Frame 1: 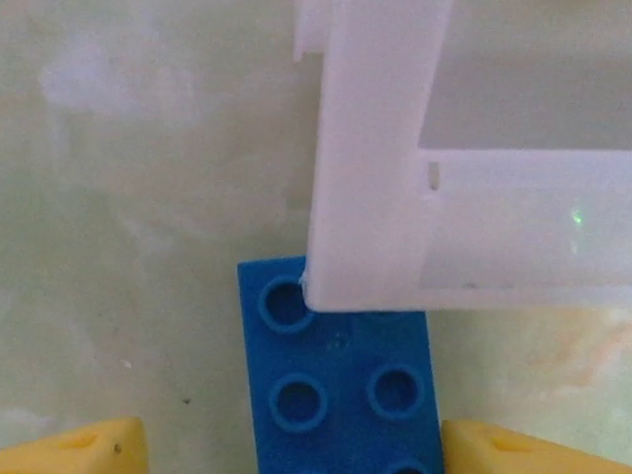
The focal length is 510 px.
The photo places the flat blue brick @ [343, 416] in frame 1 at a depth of 84 millimeters.
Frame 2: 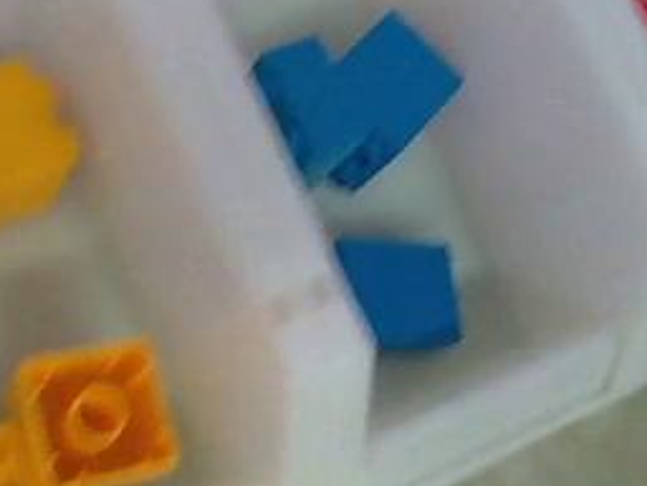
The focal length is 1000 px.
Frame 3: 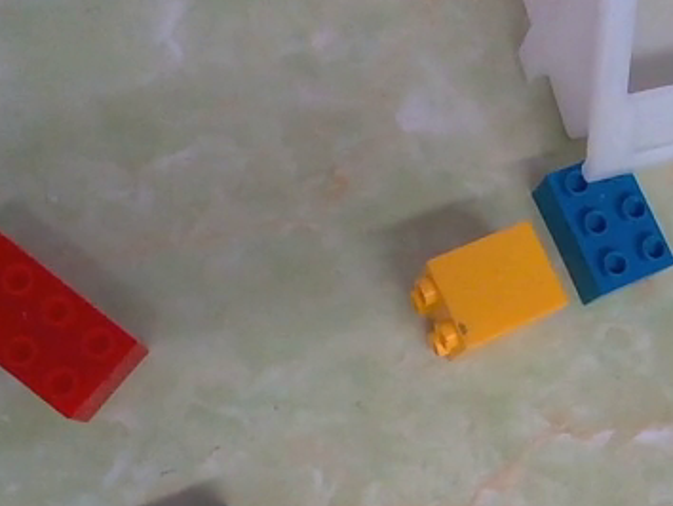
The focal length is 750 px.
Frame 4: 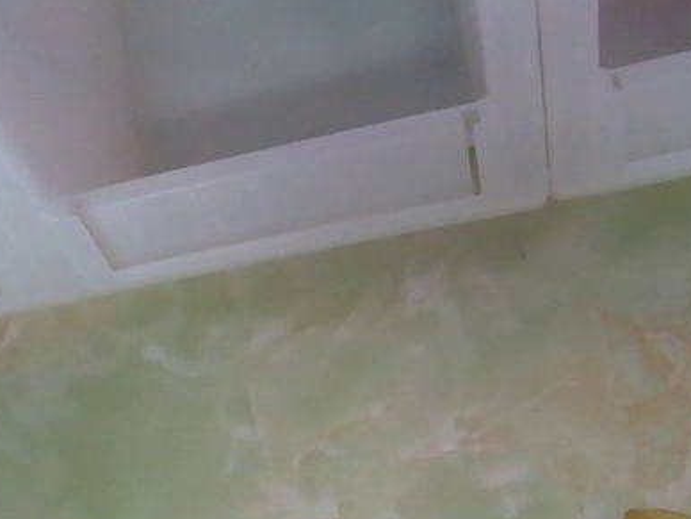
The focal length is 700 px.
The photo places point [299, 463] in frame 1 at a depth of 83 millimeters.
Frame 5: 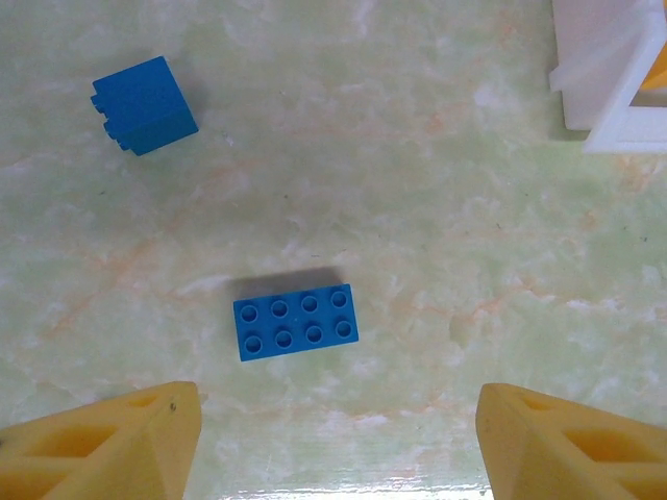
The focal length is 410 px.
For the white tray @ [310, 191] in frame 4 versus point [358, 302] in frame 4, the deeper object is point [358, 302] in frame 4.
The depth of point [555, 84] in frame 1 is 113 millimeters.
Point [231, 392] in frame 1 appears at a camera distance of 102 millimeters.
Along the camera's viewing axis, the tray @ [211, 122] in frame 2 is 225 millimeters out.
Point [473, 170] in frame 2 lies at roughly 332 millimeters from the camera.
